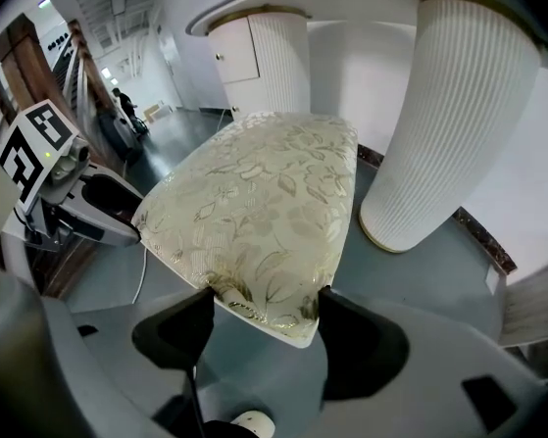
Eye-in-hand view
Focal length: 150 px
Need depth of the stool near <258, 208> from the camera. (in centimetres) 11.4
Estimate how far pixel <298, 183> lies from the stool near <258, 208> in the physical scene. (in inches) 1.6
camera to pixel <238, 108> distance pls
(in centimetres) 50.8
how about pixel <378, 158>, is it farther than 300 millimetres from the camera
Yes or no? yes
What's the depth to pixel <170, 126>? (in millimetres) 1780
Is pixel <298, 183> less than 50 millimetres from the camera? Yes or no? no
